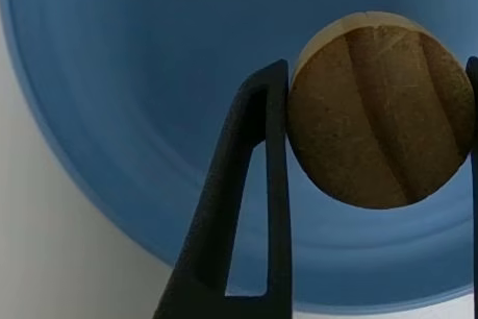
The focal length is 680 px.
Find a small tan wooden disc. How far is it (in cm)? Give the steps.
Pixel: (380, 117)
Endpoints: (381, 13), (381, 209)
Size in pixels = 209 − 13 = 196 px
Actual size ≈ 3.5 cm
Depth = focal length × actual size / size in pixels = 680 × 3.5 / 196 = 12.1 cm
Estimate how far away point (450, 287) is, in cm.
20.3
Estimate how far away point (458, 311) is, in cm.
22.9
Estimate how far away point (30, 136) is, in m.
0.232
